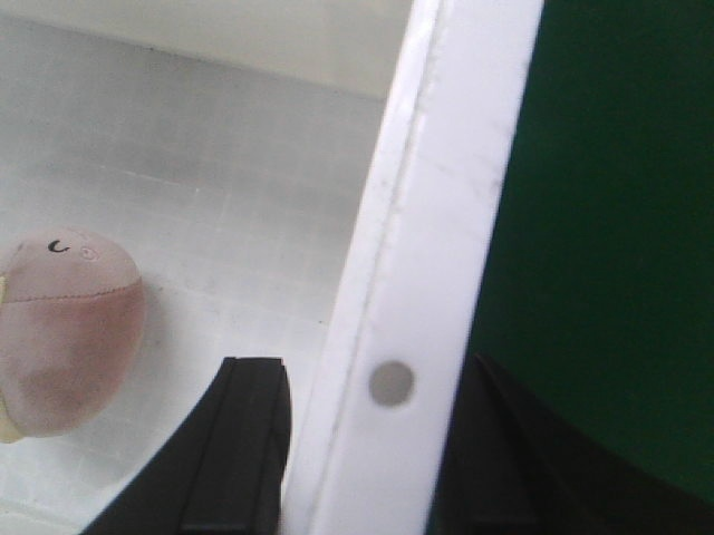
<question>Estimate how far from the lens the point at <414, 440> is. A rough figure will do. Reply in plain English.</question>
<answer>It's roughly 3 inches from the lens.</answer>
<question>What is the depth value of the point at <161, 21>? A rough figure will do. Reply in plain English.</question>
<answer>That's 12 inches.</answer>
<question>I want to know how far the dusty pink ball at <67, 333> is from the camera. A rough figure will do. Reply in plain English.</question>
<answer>The dusty pink ball at <67, 333> sits about 10 inches away.</answer>
